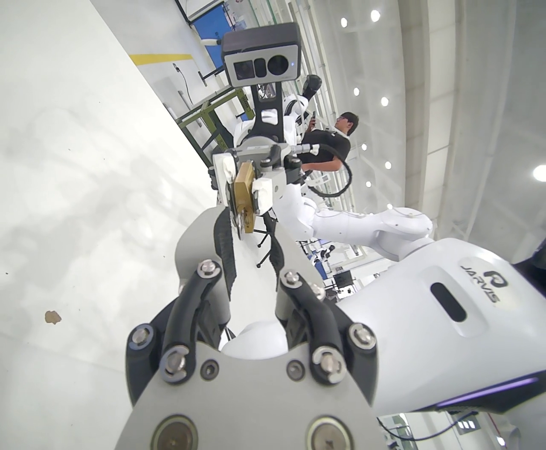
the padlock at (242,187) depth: 0.135 m
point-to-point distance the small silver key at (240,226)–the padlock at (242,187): 0.031 m
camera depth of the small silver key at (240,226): 0.152 m
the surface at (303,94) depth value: 2.322 m
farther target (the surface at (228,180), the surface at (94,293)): the surface at (94,293)
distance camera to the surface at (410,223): 0.489 m
